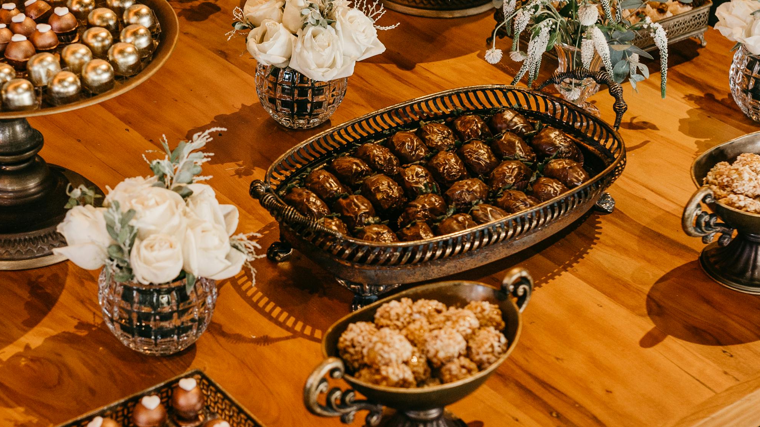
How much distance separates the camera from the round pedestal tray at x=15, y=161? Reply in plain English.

About 1.47 m from the camera.

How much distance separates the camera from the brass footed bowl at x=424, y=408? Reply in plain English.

About 1.23 m from the camera.

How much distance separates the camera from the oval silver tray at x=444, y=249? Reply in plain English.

About 1.39 m from the camera.

